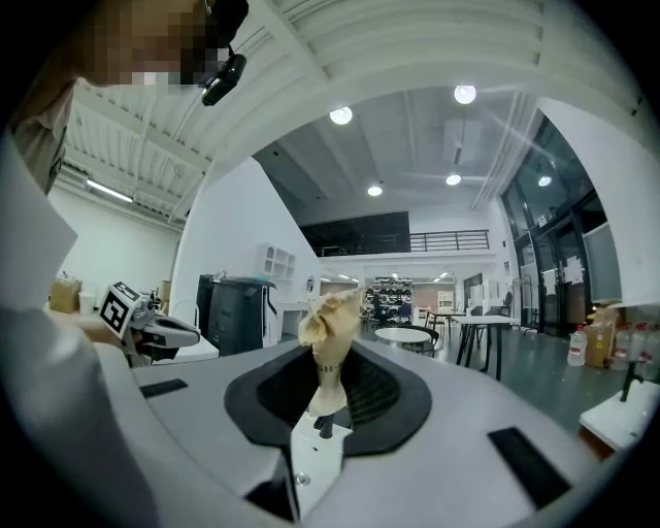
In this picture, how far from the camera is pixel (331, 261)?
roughly 284.6 in

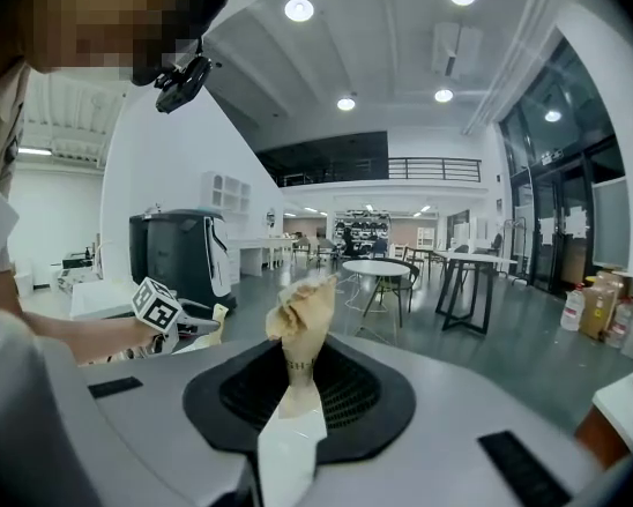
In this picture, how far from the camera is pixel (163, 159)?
roughly 67.5 in

